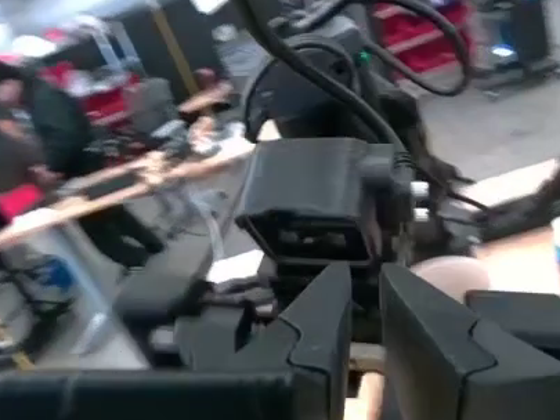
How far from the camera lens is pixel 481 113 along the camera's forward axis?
3.356 meters

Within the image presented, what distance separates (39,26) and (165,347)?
5.259m

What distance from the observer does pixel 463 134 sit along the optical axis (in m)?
3.144

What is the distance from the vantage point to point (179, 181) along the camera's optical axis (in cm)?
202.0

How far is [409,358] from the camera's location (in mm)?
80

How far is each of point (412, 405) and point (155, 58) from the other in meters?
4.848

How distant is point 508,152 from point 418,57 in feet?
5.757

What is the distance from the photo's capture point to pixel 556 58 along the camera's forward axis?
3.475m

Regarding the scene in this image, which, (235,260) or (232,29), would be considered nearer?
(235,260)

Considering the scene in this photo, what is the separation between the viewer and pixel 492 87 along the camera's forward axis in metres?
3.687

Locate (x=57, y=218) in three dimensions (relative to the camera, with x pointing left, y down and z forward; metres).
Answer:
(1.003, 0.041, 2.137)

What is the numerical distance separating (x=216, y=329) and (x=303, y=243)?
0.050 meters

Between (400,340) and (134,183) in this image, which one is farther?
(134,183)

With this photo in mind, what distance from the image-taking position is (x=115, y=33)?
14.562ft

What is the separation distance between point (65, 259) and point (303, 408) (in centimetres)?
293.8

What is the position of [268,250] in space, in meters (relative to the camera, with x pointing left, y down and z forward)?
(0.004, 0.017, 0.184)

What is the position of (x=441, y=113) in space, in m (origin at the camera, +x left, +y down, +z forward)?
(-1.374, -0.815, 3.670)

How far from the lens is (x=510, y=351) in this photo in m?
0.060

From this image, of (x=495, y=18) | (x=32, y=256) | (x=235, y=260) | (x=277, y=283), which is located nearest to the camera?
(x=277, y=283)

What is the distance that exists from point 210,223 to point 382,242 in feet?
11.021

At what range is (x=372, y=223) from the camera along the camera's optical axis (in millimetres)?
159

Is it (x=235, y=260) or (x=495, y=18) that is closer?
(x=235, y=260)

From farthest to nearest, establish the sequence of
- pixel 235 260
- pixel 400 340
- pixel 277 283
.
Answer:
pixel 235 260 → pixel 277 283 → pixel 400 340
